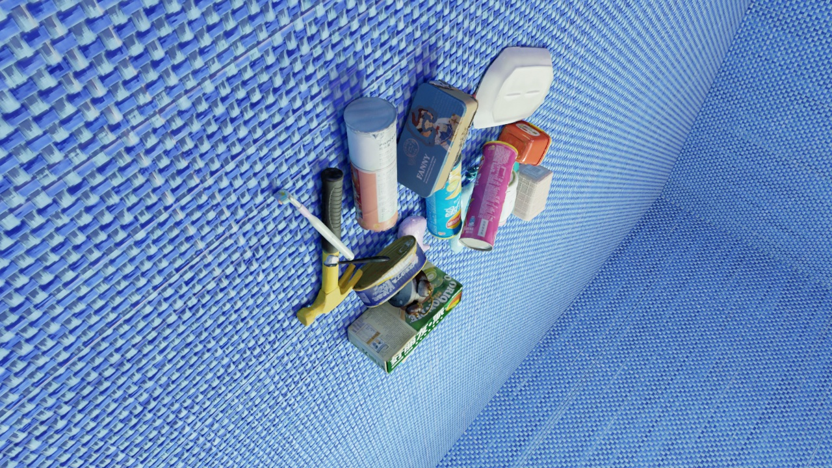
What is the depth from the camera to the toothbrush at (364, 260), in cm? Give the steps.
Edge pixels: (324, 260), (388, 260)
Actual size parallel to the image plane ≈ 10.6 cm
Apparent size = 388 - 324 = 64 px
Focal length ≈ 600 px
Distance from the camera = focal length * actual size / apparent size = 600 * 10.6 / 64 = 99.4 cm
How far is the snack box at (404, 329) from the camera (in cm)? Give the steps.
Edge pixels: (445, 273), (365, 354)
Actual size parallel to the image plane ≈ 23.6 cm
Apparent size = sqrt((445 - 365)^2 + (354 - 273)^2) = 114 px
Distance from the camera = focal length * actual size / apparent size = 600 * 23.6 / 114 = 124.2 cm
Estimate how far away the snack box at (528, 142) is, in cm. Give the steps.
Edge pixels: (500, 131), (546, 153)
Actual size parallel to the image plane ≈ 10.5 cm
Apparent size = sqrt((546 - 500)^2 + (153 - 131)^2) = 51 px
Distance from the camera = focal length * actual size / apparent size = 600 * 10.5 / 51 = 123.5 cm
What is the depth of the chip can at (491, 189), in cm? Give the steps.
Edge pixels: (502, 141), (474, 249)
Actual size parallel to the image plane ≈ 21.9 cm
Apparent size = sqrt((502 - 474)^2 + (249 - 141)^2) = 112 px
Distance from the camera = focal length * actual size / apparent size = 600 * 21.9 / 112 = 117.3 cm
